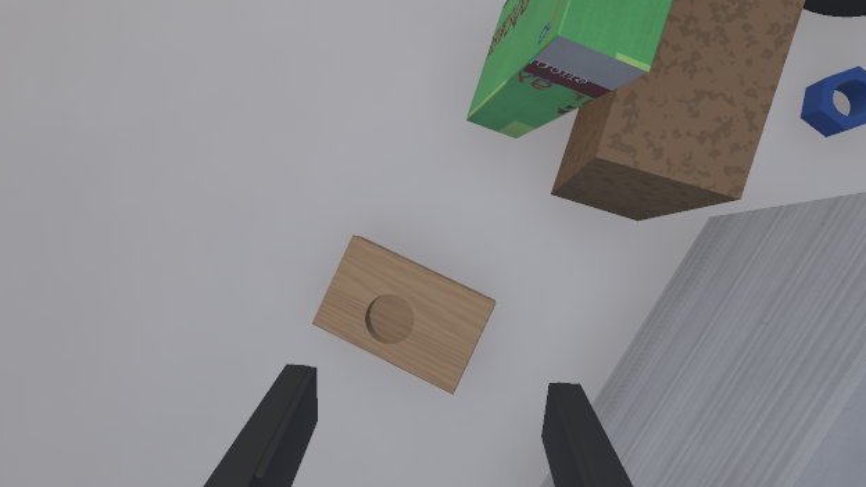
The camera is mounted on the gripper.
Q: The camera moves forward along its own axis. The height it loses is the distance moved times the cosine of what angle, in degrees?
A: 6°.
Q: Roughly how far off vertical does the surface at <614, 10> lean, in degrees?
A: 75°.
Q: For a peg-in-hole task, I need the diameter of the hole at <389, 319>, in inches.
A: 1 in.
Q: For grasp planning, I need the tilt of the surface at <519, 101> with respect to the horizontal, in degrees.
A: 90°.
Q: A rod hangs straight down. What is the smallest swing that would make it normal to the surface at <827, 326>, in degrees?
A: 90°.
